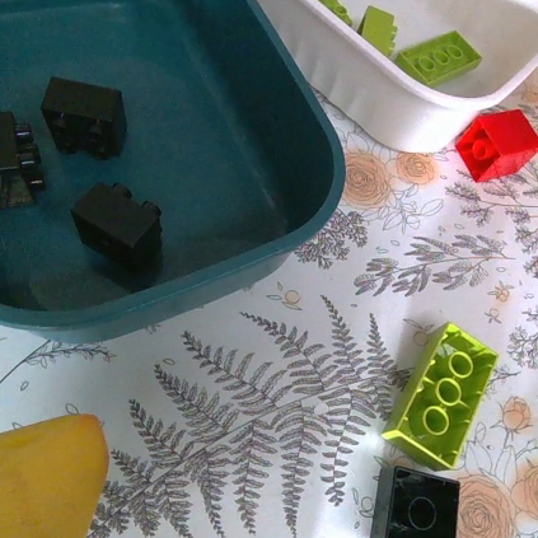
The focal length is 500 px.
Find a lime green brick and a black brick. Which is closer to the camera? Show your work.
Lime green brick: at (443, 394), depth ≈ 24.3 cm
Black brick: at (417, 508), depth ≈ 21.0 cm
Compare the depths: 21.0 < 24.3
Closer: black brick
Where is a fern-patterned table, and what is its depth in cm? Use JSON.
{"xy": [248, 394], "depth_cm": 23.1}
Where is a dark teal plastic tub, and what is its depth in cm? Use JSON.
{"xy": [299, 201], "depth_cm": 25.8}
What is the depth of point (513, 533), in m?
0.238
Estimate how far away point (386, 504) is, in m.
0.209
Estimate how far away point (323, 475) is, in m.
0.225
